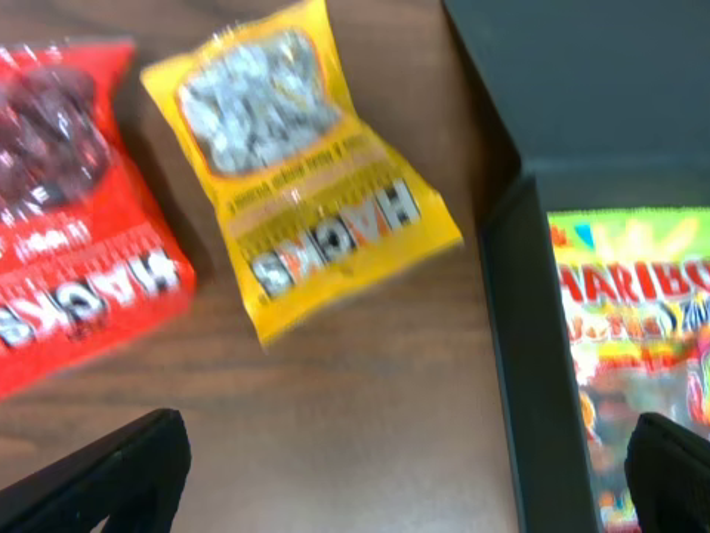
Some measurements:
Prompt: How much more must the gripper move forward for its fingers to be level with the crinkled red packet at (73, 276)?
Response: 122 mm ahead.

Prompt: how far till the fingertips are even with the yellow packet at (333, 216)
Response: About 155 mm.

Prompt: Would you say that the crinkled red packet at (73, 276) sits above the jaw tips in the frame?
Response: Yes.

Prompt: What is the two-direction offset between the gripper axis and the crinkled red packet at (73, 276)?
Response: Shift 150 mm to the left and 27 mm down.

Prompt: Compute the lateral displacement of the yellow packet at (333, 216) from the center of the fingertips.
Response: Something like 35 mm to the left.

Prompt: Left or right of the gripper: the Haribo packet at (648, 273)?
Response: Looks like right.

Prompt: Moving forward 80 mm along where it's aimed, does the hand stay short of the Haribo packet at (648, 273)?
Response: Yes.

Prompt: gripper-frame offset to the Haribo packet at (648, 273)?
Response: Measured from the fingertips in gripper coordinates, the Haribo packet at (648, 273) lies 129 mm to the right, 41 mm down and 154 mm forward.

